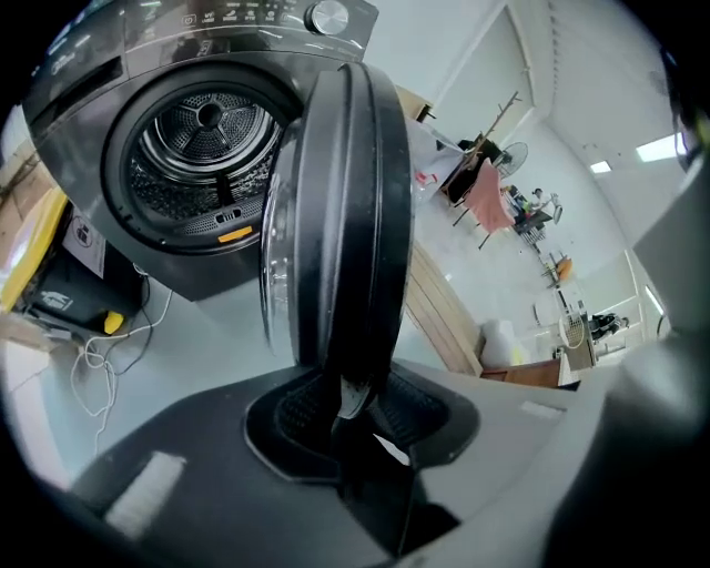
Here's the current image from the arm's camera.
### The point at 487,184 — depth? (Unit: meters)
1.428 m, roughly.

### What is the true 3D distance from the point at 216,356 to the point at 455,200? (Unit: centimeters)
Around 285.8 cm, point to point.

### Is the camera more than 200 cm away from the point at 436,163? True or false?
false

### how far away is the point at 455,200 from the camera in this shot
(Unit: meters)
Looks like 2.088 m.

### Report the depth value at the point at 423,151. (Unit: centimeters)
That's 98.4 cm.

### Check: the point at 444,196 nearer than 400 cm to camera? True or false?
true

